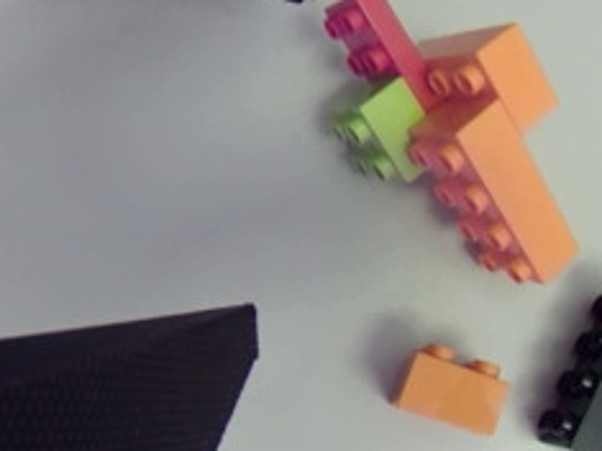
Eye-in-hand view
As far as I can tell, the black brick near <593, 375> is 17.0 cm from the camera.
The point at <293, 267> is at a depth of 21.6 cm.
The small orange brick near <447, 388> sits 16.9 cm from the camera.
